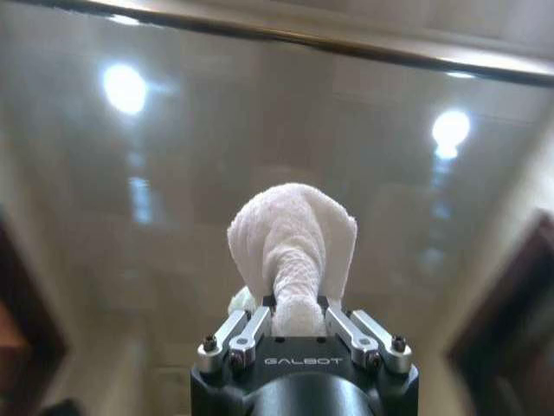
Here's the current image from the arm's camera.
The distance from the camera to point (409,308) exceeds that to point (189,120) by 0.518 metres.
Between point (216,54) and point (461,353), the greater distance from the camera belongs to point (461,353).
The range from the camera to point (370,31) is 0.896 metres.
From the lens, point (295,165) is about 1.113 metres away.
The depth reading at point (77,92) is 0.966 metres.
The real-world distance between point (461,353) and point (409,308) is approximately 0.278 metres.
